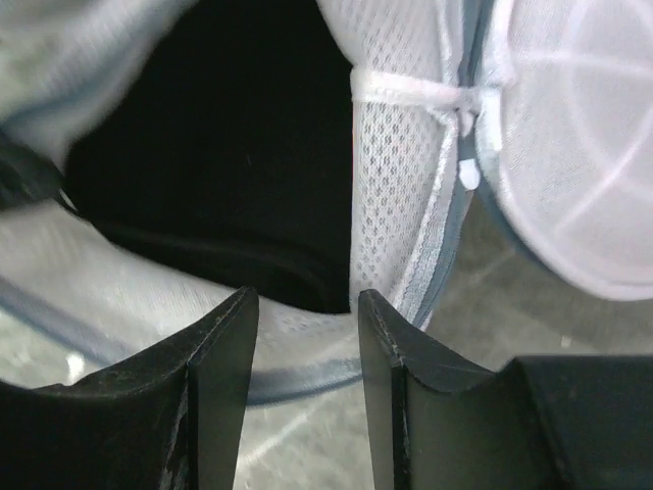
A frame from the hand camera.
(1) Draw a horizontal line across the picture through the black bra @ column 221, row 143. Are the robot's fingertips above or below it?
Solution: below
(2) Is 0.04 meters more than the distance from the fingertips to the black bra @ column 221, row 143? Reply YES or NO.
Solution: NO
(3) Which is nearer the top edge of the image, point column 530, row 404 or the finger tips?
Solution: the finger tips
